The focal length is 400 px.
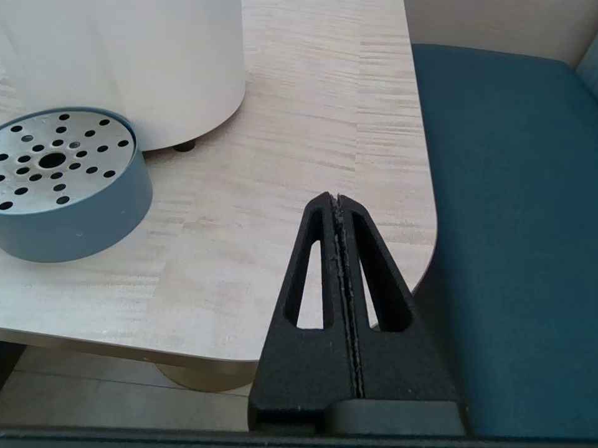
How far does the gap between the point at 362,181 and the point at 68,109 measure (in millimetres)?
248

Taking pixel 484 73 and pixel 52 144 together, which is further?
pixel 484 73

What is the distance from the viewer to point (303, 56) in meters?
0.50

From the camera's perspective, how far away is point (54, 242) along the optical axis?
0.871 feet

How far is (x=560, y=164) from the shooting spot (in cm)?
85.3

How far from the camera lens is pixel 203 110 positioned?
34.8 cm

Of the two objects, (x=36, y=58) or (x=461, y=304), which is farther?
(x=461, y=304)

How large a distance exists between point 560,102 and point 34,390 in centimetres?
154.7

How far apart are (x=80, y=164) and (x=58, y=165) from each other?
0.02m

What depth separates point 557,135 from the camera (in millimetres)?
924

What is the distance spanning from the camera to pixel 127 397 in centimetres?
101.7

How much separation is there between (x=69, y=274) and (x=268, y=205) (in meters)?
0.15

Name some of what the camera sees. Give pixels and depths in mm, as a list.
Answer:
- drip tray (55,186): 263 mm

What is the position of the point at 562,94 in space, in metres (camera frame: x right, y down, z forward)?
(0.686, -0.338, 1.042)

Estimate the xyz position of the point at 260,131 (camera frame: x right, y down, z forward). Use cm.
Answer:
(-3.9, -9.1, 39.3)

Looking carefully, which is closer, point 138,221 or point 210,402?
point 138,221

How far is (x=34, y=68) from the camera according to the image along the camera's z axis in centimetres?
29.0

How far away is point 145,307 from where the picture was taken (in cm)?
25.9
